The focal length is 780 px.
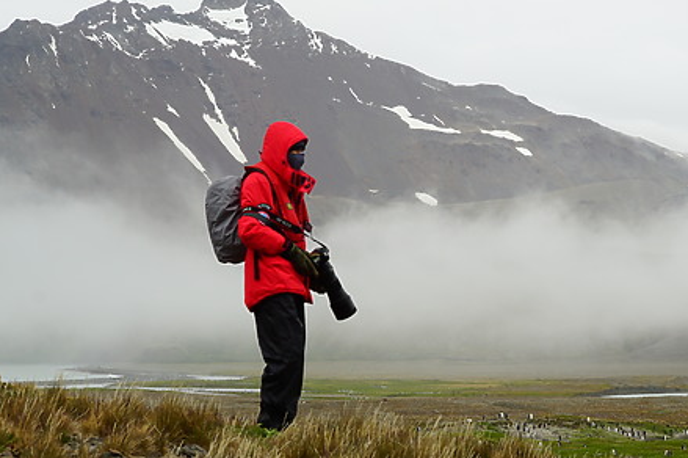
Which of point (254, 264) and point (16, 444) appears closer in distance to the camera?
point (16, 444)

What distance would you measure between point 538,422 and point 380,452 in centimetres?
5101

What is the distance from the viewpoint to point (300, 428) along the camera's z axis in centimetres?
799

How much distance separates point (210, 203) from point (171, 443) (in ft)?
9.53

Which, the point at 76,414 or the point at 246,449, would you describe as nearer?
the point at 246,449

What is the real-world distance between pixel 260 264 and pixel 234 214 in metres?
0.67

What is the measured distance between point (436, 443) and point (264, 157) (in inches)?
160

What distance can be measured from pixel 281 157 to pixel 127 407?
10.8ft

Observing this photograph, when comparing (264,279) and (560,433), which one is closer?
(264,279)

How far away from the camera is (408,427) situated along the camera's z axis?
8.71 m

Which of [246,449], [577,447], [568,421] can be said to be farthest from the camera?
[568,421]

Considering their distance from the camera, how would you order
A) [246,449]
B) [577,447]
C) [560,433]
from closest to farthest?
[246,449], [577,447], [560,433]

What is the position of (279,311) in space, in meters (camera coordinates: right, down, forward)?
(-0.73, 0.96, 9.06)

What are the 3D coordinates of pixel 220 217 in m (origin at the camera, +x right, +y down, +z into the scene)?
(-1.42, -0.13, 9.26)

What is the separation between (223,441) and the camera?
6900 millimetres

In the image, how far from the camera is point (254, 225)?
8787mm

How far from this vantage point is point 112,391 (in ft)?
34.5

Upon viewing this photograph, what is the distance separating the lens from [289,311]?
905cm

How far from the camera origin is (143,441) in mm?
7468

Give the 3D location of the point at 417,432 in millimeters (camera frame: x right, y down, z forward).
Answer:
(803, 2221, 8362)

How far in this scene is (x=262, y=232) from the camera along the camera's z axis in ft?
28.7

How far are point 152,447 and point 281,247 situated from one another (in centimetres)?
258

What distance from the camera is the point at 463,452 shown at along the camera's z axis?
24.6 feet
